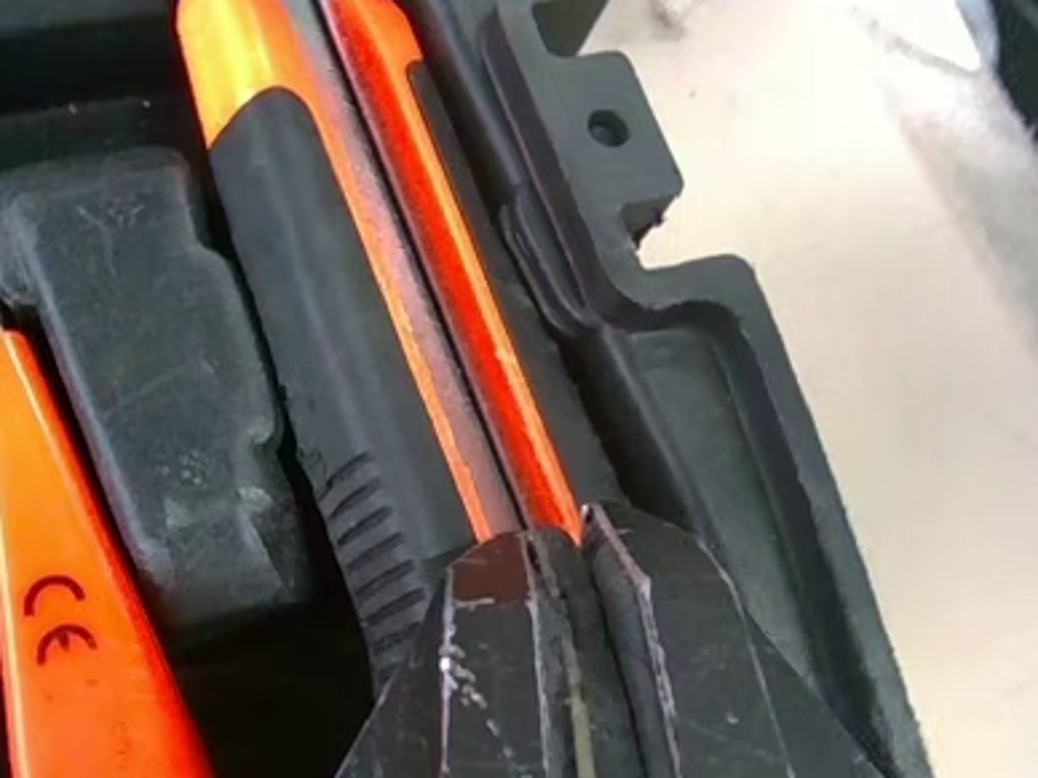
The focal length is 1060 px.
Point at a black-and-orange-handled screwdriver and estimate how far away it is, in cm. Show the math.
Position in the image: (397, 453)
Opposite edges: (250, 282), (403, 227)
Apparent size = √((403 − 250)² + (282 − 227)²) = 163 px
Physical size ≈ 1.7 cm
Distance from the camera = focal length × physical size / apparent size = 1060 × 1.7 / 163 = 11.1 cm
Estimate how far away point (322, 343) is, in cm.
10.6
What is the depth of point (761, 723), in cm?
6.5
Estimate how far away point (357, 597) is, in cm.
10.6
